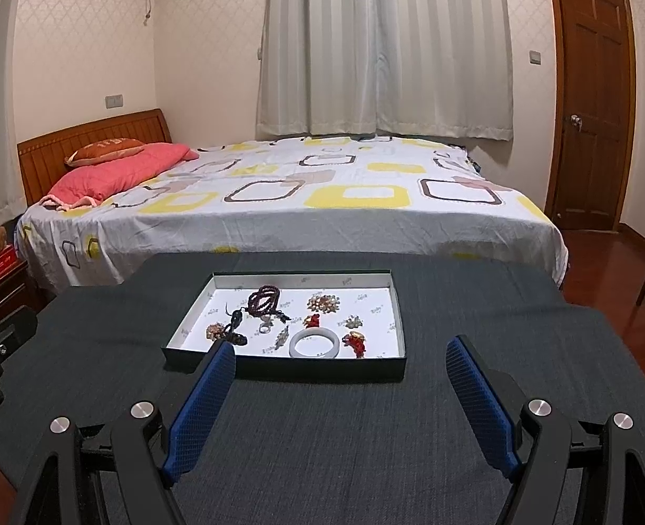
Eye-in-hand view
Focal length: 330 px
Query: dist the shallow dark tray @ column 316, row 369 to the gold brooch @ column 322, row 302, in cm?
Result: About 15.5 cm.
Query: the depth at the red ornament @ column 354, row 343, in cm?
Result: Around 42.4 cm.
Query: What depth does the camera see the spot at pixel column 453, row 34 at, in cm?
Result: Maybe 144.9 cm.
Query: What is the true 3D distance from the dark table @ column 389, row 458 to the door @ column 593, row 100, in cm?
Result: I'd say 248.5 cm.
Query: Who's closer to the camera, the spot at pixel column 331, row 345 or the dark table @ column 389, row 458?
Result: The dark table @ column 389, row 458 is nearer.
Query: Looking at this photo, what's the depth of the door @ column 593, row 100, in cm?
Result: About 141.0 cm from the camera.
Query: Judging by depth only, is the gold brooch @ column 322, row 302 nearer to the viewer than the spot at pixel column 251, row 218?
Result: Yes
